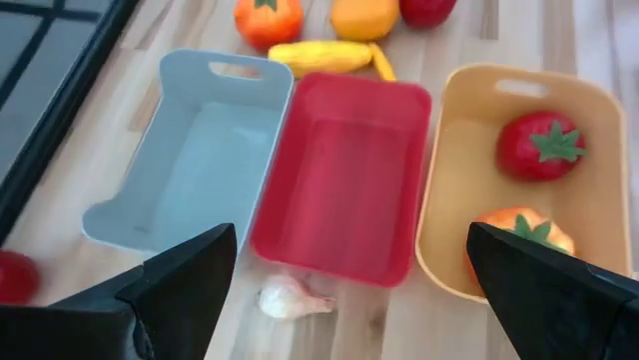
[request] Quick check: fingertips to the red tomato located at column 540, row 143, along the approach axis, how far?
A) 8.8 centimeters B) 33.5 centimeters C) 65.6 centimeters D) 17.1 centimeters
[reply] D)
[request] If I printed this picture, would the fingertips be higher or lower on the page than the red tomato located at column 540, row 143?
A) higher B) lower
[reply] B)
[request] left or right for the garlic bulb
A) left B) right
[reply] A)
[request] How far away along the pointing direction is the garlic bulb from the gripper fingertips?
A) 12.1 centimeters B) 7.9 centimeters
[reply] A)
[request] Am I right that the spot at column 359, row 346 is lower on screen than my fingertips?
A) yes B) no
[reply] A)
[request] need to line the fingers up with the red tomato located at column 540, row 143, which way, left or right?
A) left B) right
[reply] B)
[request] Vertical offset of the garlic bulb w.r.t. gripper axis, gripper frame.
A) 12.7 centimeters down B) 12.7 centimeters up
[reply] A)
